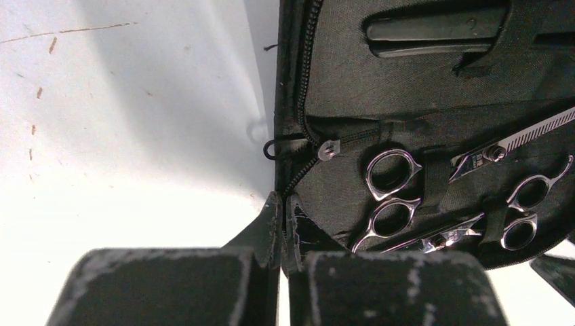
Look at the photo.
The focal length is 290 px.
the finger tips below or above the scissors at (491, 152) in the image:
Below.
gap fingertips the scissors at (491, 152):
11.5 cm.
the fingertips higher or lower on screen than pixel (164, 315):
Higher.
